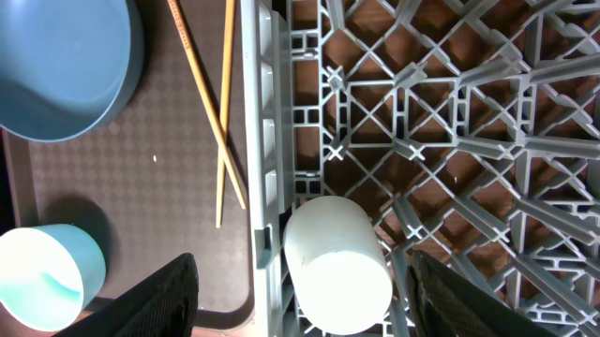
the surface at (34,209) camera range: 36.9 centimeters
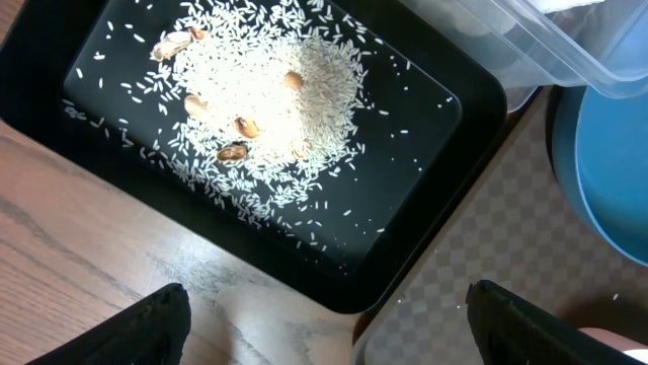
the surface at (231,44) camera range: 22.6 centimeters
